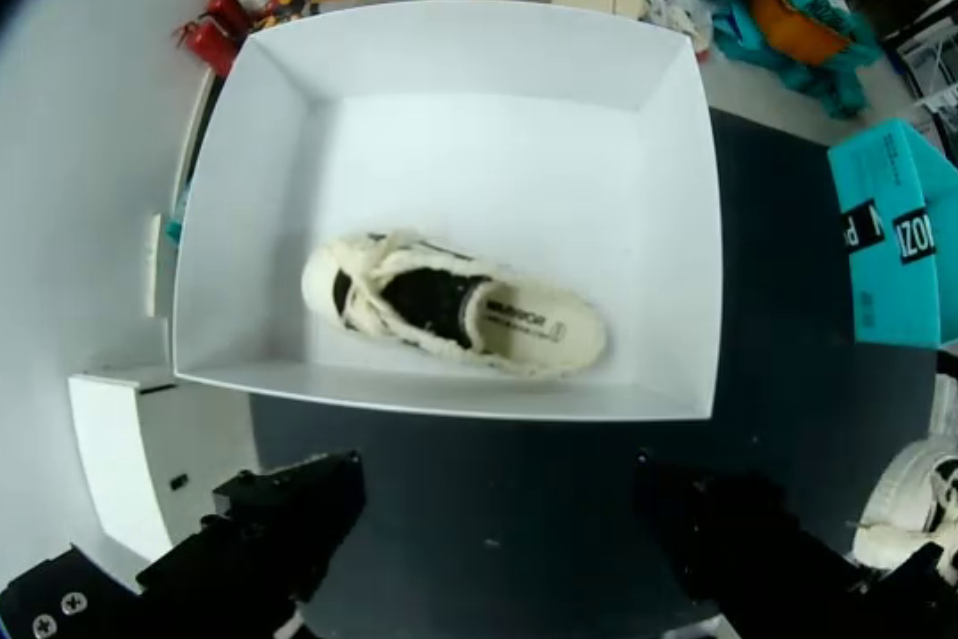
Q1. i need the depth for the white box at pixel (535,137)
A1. About 34.2cm.

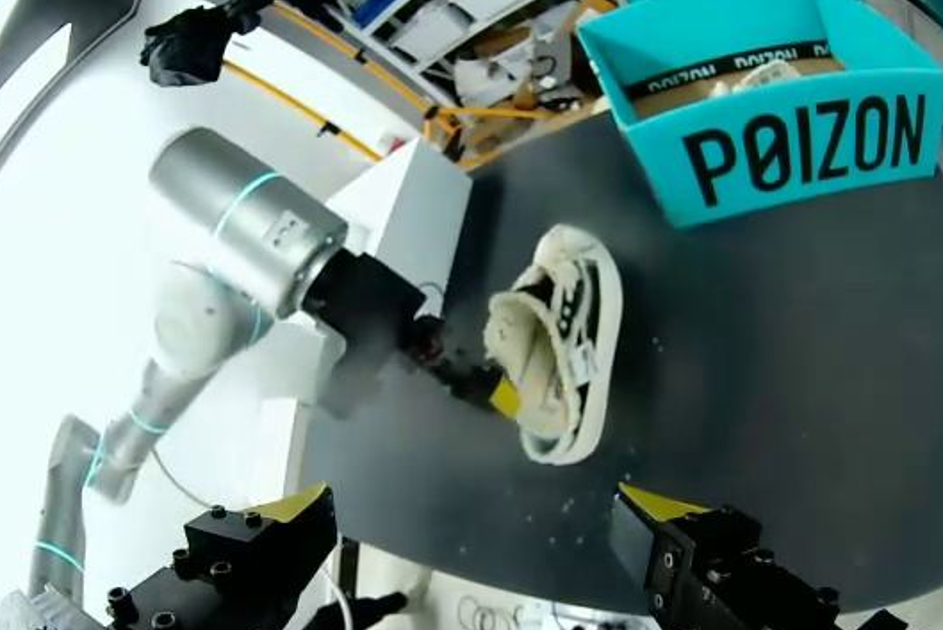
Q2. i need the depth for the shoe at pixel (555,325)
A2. About 32.6cm.

